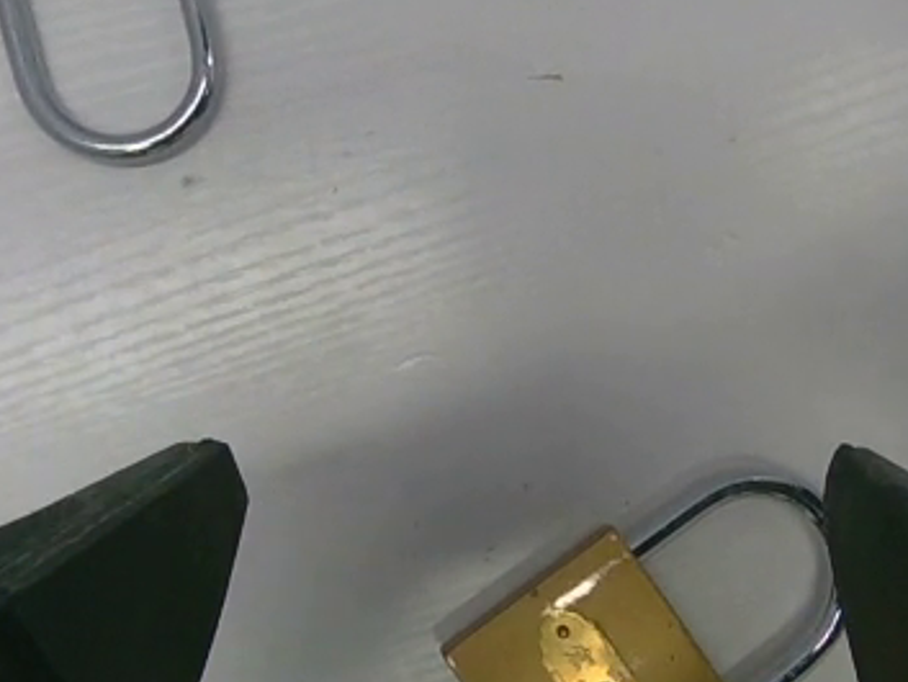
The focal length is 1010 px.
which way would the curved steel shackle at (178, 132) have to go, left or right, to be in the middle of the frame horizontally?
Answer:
right
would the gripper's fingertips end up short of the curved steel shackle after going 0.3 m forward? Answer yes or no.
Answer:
no
